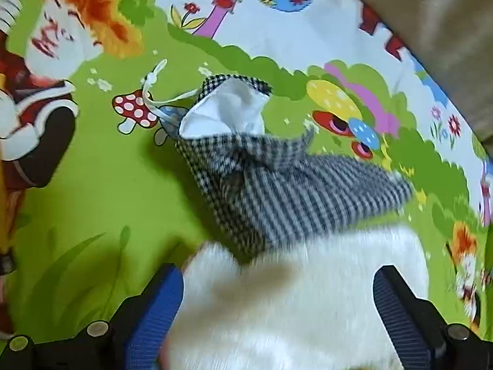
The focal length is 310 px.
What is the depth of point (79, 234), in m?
0.152
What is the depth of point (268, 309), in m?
0.156
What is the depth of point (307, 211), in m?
0.160
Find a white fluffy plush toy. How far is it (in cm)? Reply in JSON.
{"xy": [272, 333], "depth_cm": 16.3}
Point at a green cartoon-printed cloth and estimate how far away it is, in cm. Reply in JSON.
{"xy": [37, 192], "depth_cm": 14.3}
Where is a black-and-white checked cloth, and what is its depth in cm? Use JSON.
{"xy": [272, 194], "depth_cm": 15.5}
